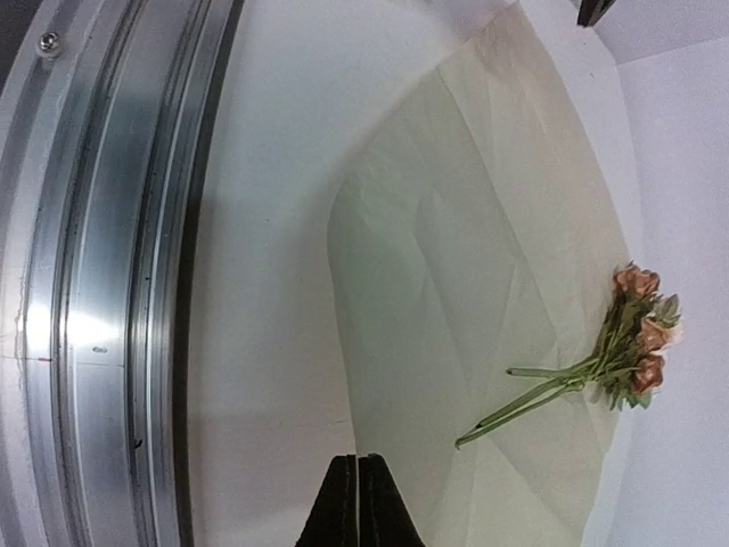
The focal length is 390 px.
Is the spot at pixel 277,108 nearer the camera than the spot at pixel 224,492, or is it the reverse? Looks like the spot at pixel 224,492.
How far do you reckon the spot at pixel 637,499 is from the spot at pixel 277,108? About 84.2 cm apart.
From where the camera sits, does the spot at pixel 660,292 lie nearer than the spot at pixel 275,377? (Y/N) N
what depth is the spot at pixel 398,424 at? That's 22.2 cm.
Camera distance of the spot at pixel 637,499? Depth: 52.6 cm.
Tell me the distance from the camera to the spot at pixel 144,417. About 13.4 cm.
